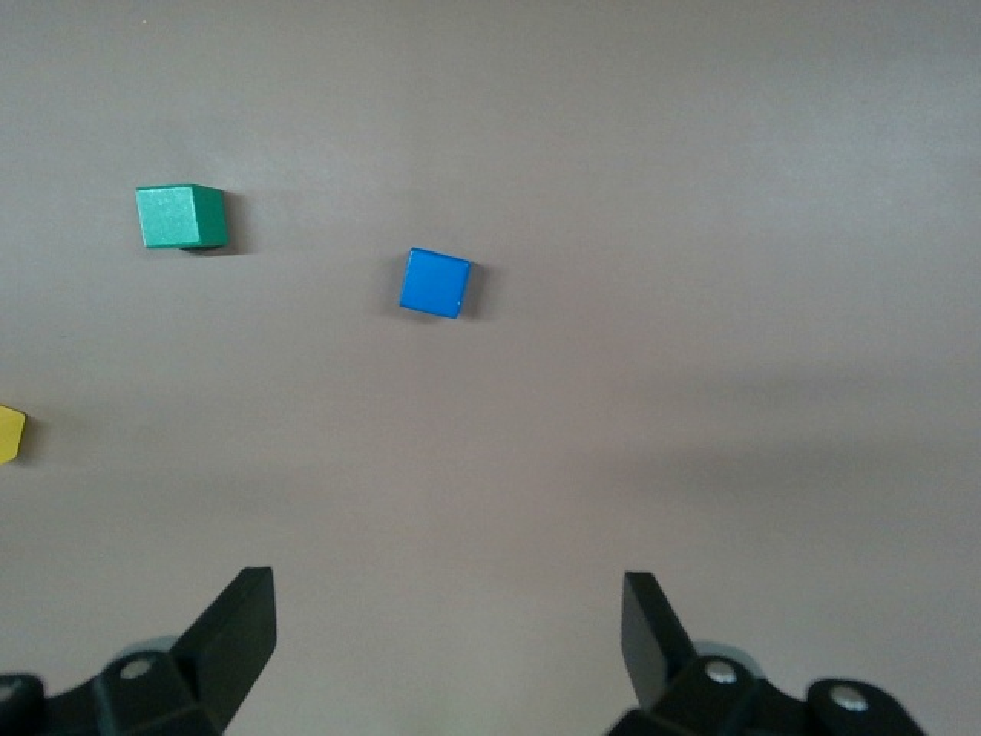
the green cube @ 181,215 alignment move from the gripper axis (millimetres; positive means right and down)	[-244, -149]
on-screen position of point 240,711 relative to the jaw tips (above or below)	below
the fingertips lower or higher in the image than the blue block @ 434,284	lower
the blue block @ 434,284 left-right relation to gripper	left
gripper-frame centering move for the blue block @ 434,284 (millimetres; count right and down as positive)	[-33, -91]
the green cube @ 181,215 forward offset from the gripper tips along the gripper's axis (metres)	0.343
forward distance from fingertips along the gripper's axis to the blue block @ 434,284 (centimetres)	31.3
